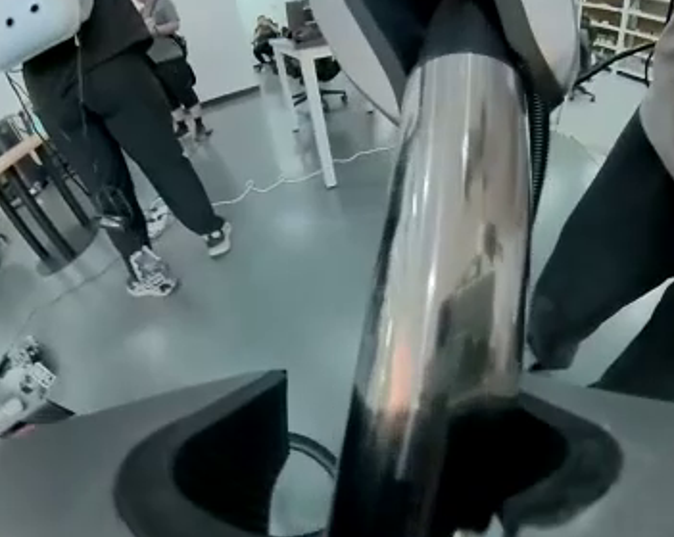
(1) Pick the farther one: pixel column 313, row 482 or pixel column 127, row 296.
Solution: That's pixel column 127, row 296.
(2) Pick the farther one: pixel column 219, row 150 or pixel column 102, row 290.
Solution: That's pixel column 219, row 150.
(3) Pick the farther one: pixel column 202, row 160 or pixel column 216, row 206.
Solution: That's pixel column 202, row 160.
(4) What depth does the camera see pixel column 264, row 359 at? Round it.
Solution: 3 ft.
